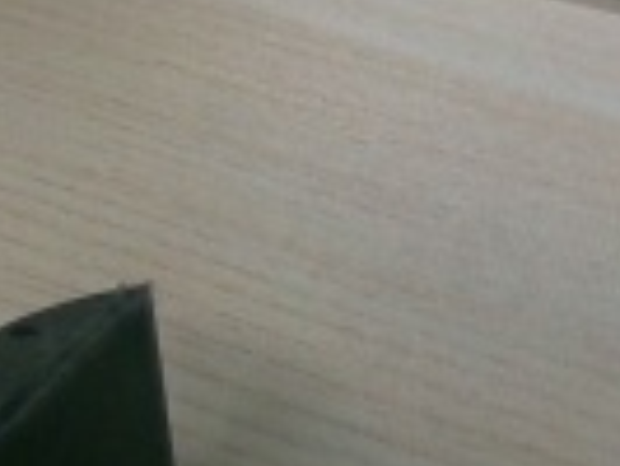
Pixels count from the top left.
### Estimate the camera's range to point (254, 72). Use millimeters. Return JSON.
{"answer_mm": 125}

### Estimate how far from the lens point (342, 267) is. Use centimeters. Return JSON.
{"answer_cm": 11.0}

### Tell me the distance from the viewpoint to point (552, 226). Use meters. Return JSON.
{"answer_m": 0.107}

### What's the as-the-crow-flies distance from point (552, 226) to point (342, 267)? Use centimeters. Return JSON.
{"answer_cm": 2.3}

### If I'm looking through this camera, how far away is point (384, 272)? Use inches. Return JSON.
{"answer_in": 4.3}

